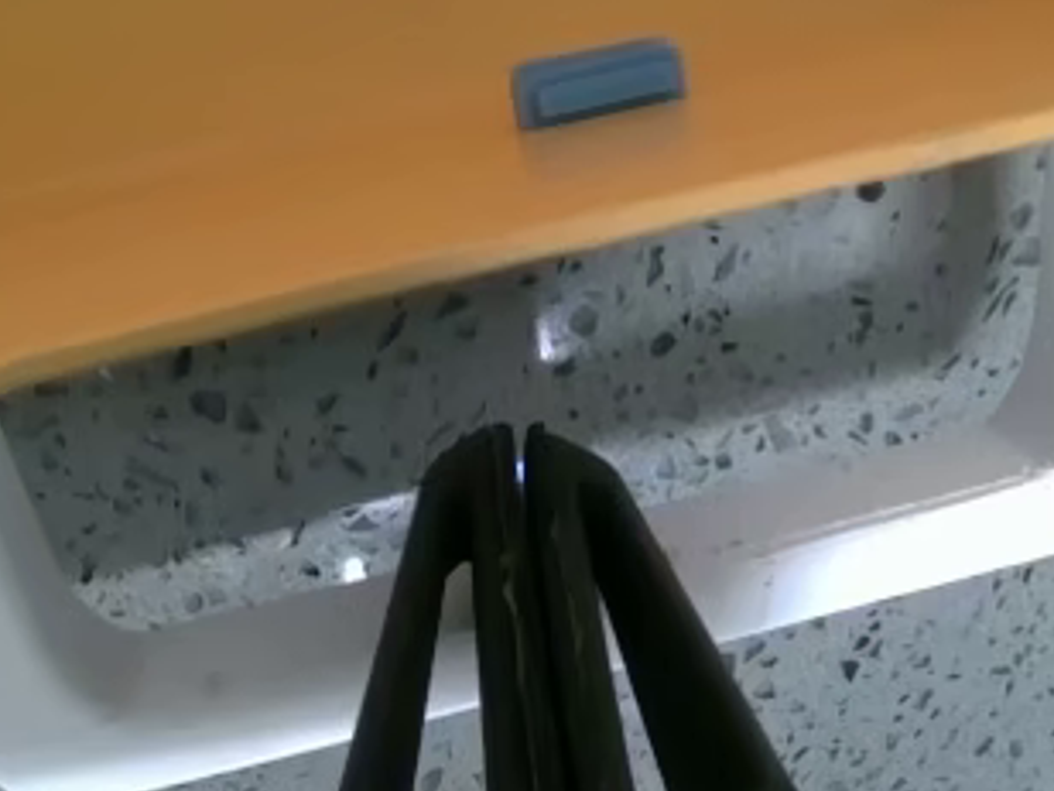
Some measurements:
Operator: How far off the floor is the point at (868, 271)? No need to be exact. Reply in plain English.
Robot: It's 0 inches up.
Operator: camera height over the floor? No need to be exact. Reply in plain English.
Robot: It's 5 inches up.
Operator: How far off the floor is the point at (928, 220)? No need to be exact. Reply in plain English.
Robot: Its height is 0 inches.
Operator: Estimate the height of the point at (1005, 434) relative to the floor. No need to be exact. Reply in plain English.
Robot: It's 1 inch up.
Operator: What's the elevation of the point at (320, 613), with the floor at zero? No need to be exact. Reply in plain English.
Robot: It's 1 inch up.
